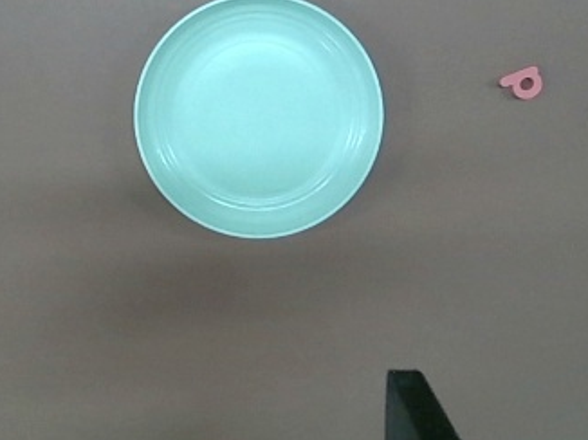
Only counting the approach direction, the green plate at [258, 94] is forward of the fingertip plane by 0.415 meters.
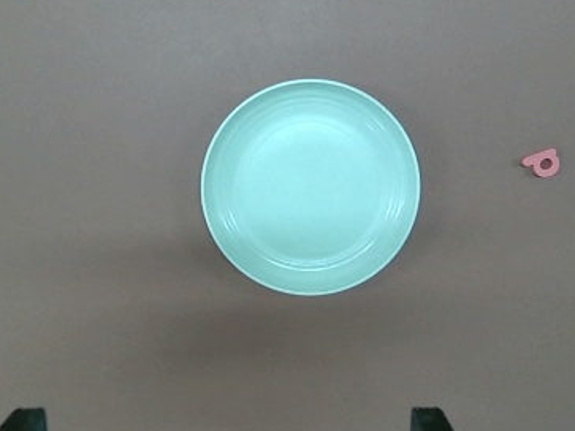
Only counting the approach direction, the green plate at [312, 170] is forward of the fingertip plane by 0.412 meters.
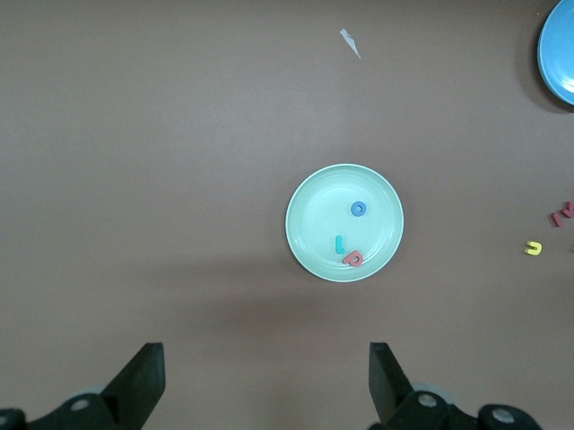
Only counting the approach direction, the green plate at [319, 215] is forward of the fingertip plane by 0.429 meters.
